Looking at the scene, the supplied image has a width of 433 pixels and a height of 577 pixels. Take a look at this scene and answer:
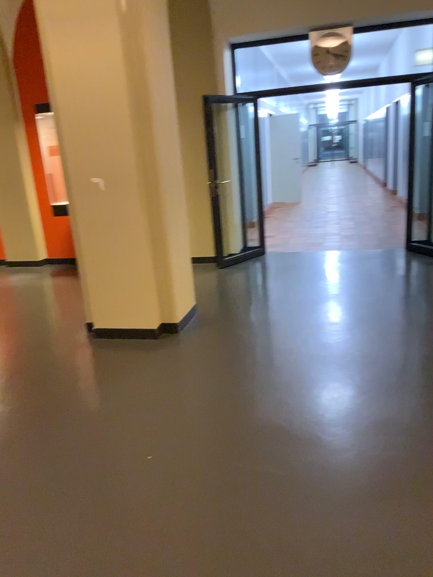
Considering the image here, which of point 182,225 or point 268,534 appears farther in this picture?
point 182,225

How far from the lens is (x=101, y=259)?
3.73 meters

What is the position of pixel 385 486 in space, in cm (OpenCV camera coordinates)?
(71, 86, 201)

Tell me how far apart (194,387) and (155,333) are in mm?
993

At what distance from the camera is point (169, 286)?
12.6ft

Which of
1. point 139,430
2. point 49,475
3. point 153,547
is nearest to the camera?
point 153,547

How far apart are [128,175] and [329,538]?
8.76 ft

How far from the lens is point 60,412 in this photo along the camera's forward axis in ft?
9.23

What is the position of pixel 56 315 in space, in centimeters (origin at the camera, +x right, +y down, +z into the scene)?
(-154, 32, 464)

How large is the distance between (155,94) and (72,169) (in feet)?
2.74

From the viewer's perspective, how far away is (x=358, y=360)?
3.17 metres

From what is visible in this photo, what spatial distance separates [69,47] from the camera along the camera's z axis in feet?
10.9

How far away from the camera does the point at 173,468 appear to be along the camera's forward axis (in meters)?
2.24

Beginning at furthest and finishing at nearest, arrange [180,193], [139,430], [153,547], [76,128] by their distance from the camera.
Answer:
[180,193] → [76,128] → [139,430] → [153,547]

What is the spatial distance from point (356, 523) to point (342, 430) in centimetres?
62

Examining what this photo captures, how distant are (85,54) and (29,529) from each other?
9.59ft

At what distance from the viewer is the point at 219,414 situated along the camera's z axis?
105 inches

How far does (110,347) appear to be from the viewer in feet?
12.2

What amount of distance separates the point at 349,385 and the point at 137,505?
1.44 meters

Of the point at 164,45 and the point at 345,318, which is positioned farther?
the point at 345,318

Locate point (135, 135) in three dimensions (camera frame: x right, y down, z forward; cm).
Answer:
(-58, -107, 348)

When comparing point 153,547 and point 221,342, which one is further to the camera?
point 221,342

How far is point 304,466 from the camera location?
218 cm
